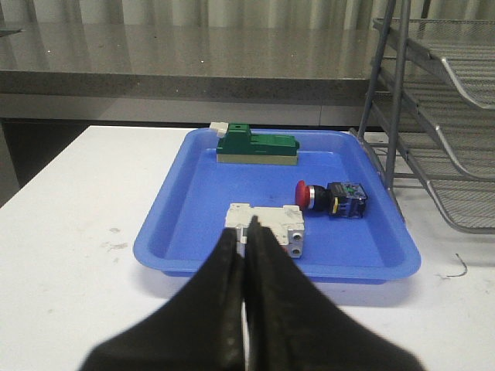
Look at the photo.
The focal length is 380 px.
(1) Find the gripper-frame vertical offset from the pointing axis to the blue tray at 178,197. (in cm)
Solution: Down by 11.5 cm
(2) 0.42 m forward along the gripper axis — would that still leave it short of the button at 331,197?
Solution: No
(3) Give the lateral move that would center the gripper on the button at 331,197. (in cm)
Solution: Right by 9.8 cm
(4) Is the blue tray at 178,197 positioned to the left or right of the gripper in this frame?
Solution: Left
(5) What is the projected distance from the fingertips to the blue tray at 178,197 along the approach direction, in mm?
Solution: 312 mm
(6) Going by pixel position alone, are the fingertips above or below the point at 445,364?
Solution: Above
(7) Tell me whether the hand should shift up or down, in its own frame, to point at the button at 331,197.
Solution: Down
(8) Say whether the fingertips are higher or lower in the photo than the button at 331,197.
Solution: Lower
